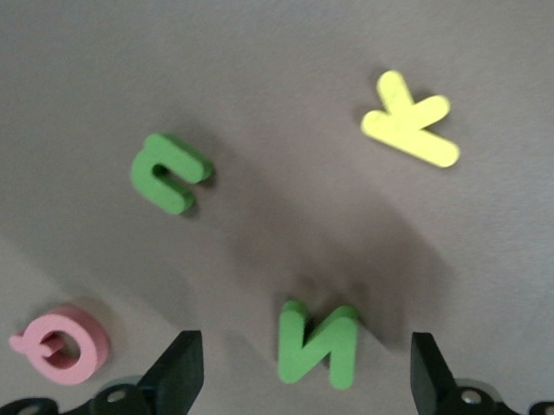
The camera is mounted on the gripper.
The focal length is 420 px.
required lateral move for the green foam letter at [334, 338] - Right.
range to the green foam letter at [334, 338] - 15.5 cm.
